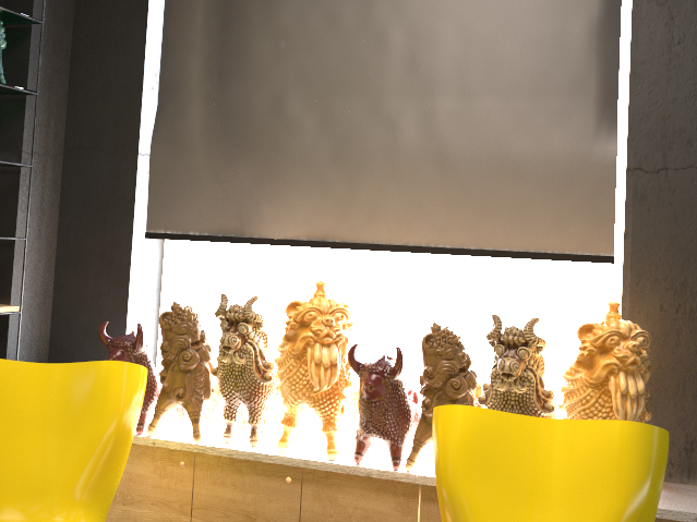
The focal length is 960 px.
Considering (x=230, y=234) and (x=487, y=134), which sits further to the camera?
(x=230, y=234)

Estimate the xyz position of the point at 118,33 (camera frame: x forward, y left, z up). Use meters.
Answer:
(4.69, 1.13, 1.12)

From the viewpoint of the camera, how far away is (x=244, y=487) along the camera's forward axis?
12.3 ft

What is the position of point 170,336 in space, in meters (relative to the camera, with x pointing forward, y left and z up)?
(3.79, 0.69, -0.29)

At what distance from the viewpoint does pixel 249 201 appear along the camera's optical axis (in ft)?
14.5

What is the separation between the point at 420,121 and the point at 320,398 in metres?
1.29

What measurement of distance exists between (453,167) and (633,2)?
989mm

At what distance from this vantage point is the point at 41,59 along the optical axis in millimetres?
4596

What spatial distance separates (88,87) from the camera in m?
4.75

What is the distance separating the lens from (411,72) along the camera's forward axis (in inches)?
163

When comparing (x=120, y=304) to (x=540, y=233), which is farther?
(x=120, y=304)

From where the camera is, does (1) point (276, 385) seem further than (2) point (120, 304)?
No

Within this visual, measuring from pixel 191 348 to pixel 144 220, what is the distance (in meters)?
1.14

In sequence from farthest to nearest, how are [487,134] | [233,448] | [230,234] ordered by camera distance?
1. [230,234]
2. [487,134]
3. [233,448]

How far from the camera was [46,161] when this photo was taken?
469 centimetres

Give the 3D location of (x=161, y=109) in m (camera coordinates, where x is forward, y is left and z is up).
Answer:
(4.60, 0.89, 0.73)

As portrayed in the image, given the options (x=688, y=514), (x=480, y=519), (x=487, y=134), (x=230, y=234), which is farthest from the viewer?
(x=230, y=234)

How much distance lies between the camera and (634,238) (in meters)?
3.59

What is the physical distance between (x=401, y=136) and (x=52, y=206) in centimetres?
181

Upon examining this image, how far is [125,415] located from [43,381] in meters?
0.30

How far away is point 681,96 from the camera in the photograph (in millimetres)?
3522

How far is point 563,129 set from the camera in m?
3.89

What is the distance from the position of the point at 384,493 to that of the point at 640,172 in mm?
1508
